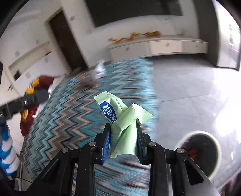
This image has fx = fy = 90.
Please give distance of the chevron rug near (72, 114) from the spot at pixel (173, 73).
46.0in.
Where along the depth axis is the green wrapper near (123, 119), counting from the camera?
3.8in.
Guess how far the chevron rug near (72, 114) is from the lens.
10.3in.
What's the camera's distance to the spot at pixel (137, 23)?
43.1in.
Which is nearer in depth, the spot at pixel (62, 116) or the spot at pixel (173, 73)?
The spot at pixel (62, 116).
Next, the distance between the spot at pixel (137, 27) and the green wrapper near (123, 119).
64.8in.
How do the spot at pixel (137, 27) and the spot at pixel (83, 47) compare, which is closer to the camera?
The spot at pixel (137, 27).
